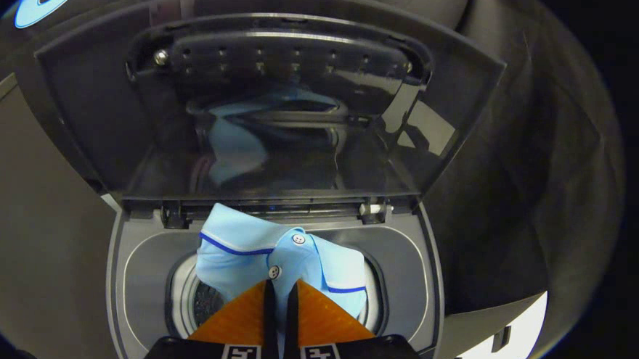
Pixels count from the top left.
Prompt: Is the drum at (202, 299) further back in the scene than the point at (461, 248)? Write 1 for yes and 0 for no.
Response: 0

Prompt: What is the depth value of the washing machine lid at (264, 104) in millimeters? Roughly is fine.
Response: 147

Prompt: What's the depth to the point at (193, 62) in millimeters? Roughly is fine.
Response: 108

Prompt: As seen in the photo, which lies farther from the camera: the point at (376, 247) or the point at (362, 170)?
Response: point at (376, 247)

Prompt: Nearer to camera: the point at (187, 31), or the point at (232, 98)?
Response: point at (187, 31)

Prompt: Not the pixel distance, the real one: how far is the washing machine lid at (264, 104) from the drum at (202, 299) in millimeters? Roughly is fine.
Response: 289

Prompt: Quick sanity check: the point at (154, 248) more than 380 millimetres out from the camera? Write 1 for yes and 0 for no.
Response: 0

